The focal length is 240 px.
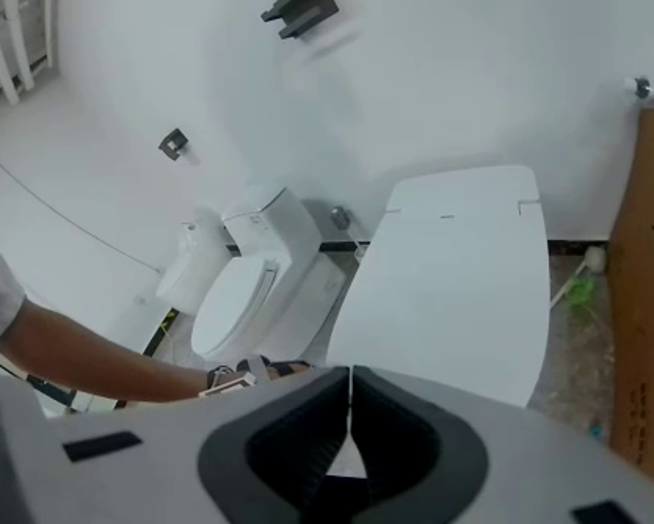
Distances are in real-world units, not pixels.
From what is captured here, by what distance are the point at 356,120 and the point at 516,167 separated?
51.2 cm

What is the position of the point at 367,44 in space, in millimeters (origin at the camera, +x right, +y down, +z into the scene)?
(98, -588, 493)

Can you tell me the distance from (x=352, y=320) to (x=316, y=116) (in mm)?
702

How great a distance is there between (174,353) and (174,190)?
1.408m

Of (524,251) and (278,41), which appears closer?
(524,251)

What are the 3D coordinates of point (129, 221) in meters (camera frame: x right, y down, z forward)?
(-1.875, -0.358, 1.894)

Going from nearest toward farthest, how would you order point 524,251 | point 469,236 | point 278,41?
1. point 524,251
2. point 469,236
3. point 278,41

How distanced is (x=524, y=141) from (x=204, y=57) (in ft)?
3.865

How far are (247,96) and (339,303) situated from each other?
1.039 metres

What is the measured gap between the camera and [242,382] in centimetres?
27.6

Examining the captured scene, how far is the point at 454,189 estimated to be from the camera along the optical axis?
0.561 metres

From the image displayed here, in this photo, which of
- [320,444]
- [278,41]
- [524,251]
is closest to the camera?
[320,444]

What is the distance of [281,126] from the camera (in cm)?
86.4

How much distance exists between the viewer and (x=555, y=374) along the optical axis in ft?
1.706

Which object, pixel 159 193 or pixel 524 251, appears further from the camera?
pixel 159 193

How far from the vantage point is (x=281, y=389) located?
85 millimetres

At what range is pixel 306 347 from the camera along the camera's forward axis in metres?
1.138

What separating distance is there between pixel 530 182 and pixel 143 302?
2848 mm

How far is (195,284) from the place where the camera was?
5.348 ft

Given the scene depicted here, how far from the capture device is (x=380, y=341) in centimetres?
44.7

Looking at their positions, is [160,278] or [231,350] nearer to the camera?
[231,350]

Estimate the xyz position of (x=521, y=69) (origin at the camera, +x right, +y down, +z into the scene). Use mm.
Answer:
(460, -466, 358)

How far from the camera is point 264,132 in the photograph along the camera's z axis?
92.7cm
